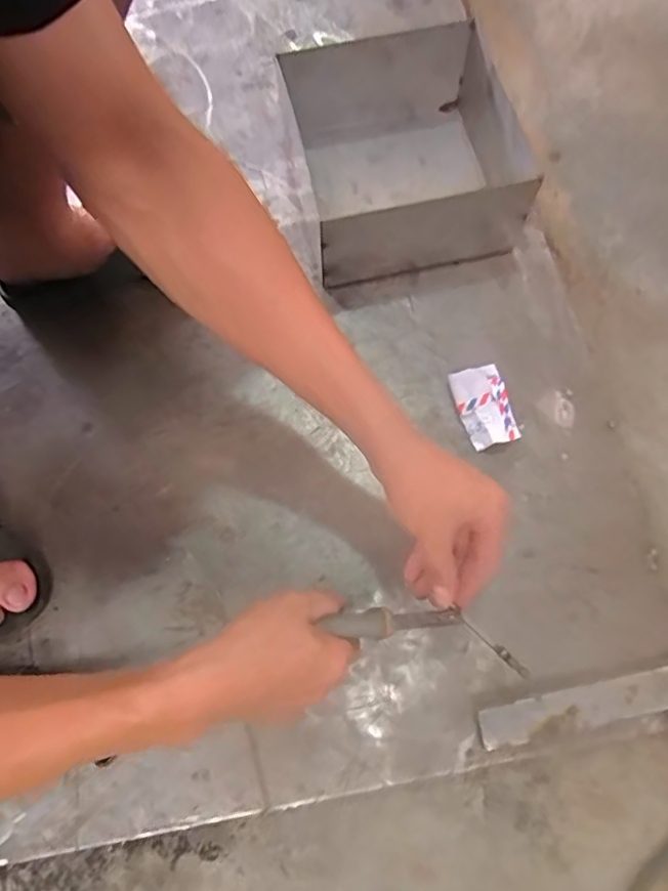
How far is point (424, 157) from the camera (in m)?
0.55
